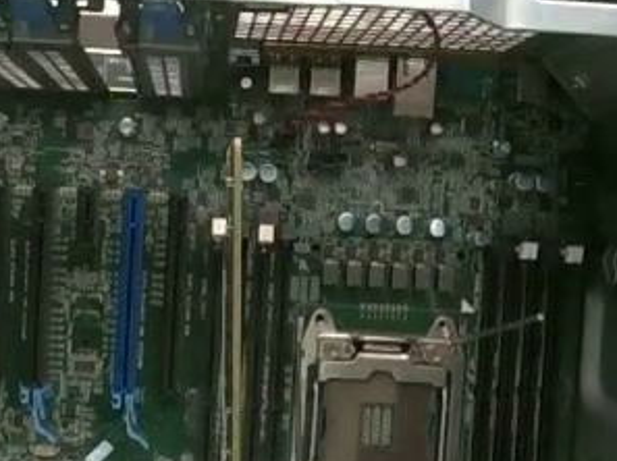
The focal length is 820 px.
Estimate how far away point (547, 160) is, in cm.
37.3
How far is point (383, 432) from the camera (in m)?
0.374
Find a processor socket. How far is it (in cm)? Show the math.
Location: (381, 393)
Endpoints: (298, 411), (459, 422)
Apparent size = √((459 - 298)² + (422 - 411)²) = 161 px
Physical size ≈ 7.4 cm
Depth = focal length × physical size / apparent size = 820 × 7.4 / 161 = 37.7 cm
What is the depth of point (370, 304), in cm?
37.4
